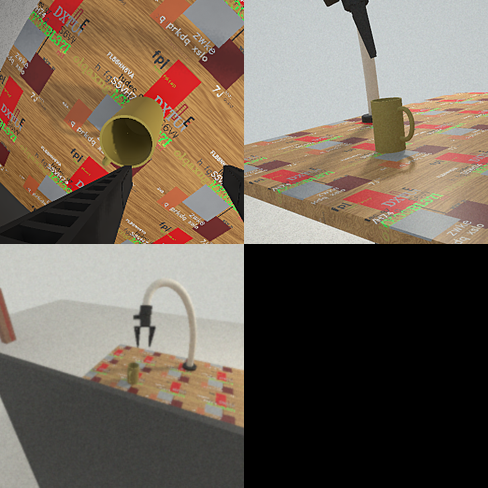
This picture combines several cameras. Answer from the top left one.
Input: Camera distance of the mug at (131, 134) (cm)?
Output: Roughly 34.7 centimeters
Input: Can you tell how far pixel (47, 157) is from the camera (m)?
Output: Roughly 0.434 meters
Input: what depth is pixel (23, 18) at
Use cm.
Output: Roughly 125.6 centimeters
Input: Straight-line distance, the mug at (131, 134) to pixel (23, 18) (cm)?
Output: Roughly 135.9 centimeters
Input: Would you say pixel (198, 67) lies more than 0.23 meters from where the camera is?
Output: Yes
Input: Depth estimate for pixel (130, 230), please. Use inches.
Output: Roughly 17.2 inches
